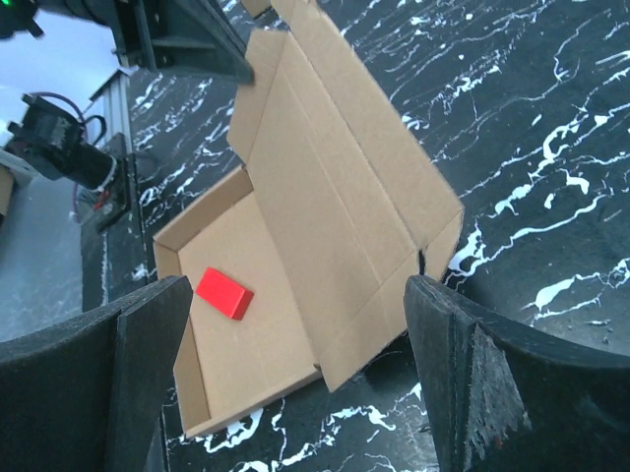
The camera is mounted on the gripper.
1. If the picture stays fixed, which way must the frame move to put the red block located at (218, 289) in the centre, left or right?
Left
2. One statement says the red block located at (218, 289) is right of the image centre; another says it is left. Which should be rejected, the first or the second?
The first
